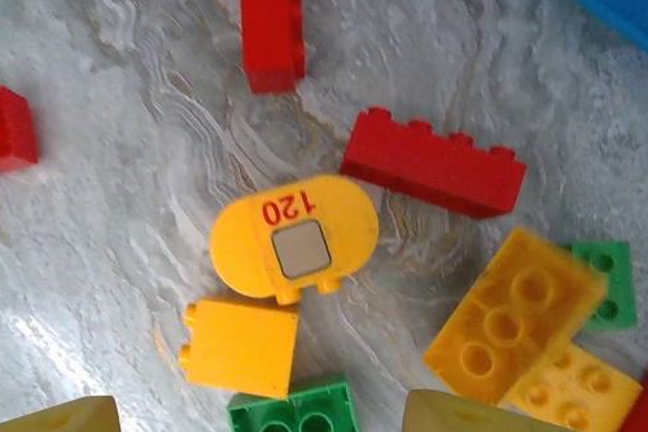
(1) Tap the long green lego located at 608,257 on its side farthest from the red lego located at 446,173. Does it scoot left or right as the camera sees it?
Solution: left
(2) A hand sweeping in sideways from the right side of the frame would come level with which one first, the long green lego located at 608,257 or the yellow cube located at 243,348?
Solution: the long green lego
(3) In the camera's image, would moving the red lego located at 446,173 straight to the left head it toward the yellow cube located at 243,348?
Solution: yes
